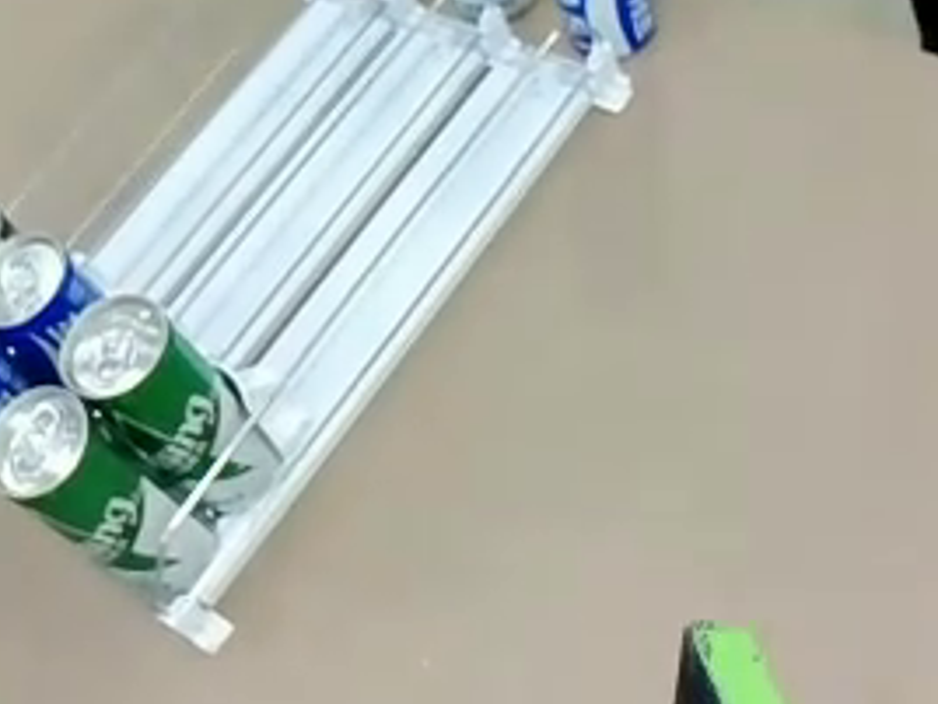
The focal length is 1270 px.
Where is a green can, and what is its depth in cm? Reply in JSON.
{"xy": [166, 401], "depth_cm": 54.3}
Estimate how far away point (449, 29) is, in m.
0.757
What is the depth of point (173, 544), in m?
0.588
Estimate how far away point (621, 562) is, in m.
0.559
